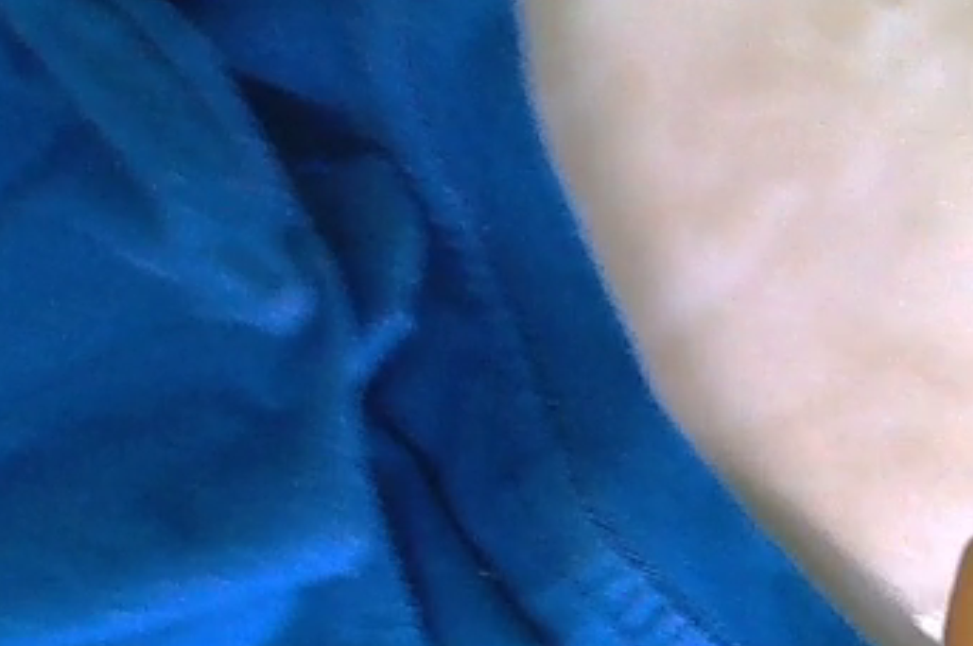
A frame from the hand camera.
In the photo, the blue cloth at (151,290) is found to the left of the gripper.
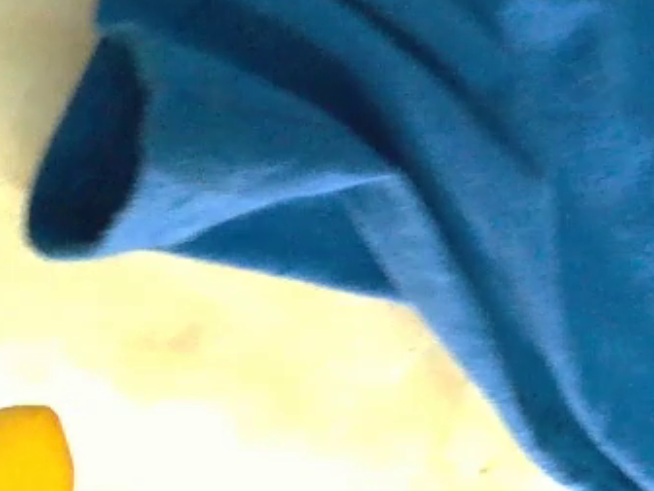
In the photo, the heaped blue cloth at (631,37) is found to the right of the gripper.
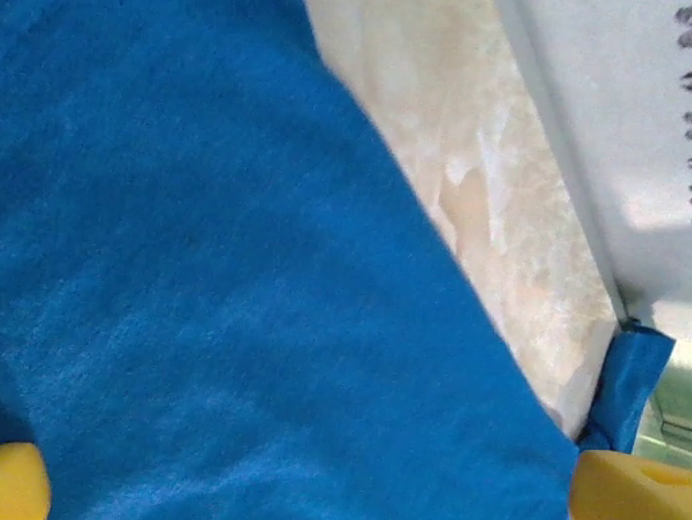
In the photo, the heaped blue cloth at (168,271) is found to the left of the gripper.
